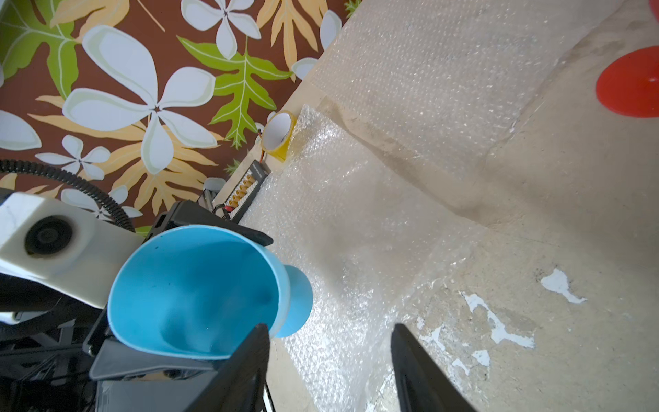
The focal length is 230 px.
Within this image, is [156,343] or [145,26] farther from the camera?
[145,26]

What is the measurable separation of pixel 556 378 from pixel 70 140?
0.774 metres

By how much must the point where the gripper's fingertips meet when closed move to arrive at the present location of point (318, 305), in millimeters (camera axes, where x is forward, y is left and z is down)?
(258, 16, 91)

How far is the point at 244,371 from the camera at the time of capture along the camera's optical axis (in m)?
0.071

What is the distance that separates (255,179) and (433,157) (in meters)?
0.364

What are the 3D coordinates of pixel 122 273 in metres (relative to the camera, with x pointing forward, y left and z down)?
(0.135, 0.120, 0.037)

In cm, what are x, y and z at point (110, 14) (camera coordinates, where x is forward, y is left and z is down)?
(37.7, 35.7, -29.1)

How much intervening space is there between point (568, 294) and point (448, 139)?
0.652 feet

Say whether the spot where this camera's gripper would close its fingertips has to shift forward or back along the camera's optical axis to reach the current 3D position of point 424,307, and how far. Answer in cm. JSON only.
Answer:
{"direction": "forward", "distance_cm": 17.9}

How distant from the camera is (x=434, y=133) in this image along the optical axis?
1.084ft

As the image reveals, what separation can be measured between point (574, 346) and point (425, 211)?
0.569 feet

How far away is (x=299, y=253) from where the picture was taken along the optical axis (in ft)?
1.322

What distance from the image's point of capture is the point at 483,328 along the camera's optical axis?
24.0 cm

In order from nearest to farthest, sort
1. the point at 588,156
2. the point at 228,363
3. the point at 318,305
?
1. the point at 228,363
2. the point at 588,156
3. the point at 318,305

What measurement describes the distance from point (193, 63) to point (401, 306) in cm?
56.7

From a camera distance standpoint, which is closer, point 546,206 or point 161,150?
point 546,206

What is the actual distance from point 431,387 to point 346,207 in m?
0.317

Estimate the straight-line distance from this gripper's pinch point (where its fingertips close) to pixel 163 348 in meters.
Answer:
0.109

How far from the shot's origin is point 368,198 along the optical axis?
1.179 ft

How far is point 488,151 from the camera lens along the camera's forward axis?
285 millimetres

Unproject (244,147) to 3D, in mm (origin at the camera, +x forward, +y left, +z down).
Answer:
(646, 232, -150)

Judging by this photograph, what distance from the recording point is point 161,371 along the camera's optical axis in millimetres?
140

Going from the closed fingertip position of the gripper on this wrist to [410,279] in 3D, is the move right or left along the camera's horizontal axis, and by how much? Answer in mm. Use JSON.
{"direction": "right", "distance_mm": 104}

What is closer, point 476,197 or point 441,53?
point 476,197

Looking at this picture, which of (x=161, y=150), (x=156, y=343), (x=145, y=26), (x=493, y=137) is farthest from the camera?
(x=161, y=150)

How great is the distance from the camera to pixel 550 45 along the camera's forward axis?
0.279 m

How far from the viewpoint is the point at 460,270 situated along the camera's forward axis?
0.266 m
